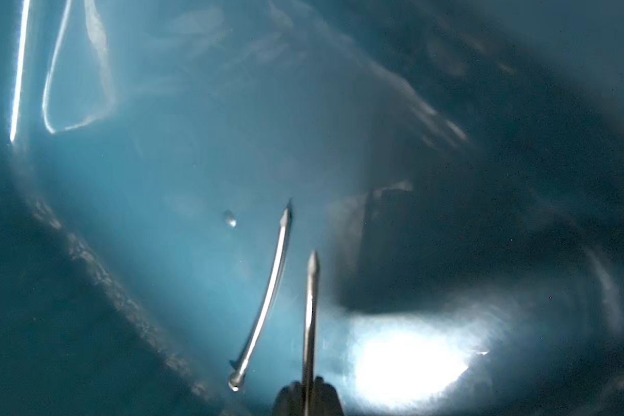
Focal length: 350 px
the storage box at (133, 151) offset from fingertips: 6.5 cm left / 4.5 cm up / 6.1 cm forward
sideways offset of the nail at (310, 310) from fingertips: 0.2 cm right
the nail at (310, 310) up/down from approach axis (gripper frame): 0.6 cm up
approach-axis distance from the gripper tips to the nail at (310, 310): 2.5 cm
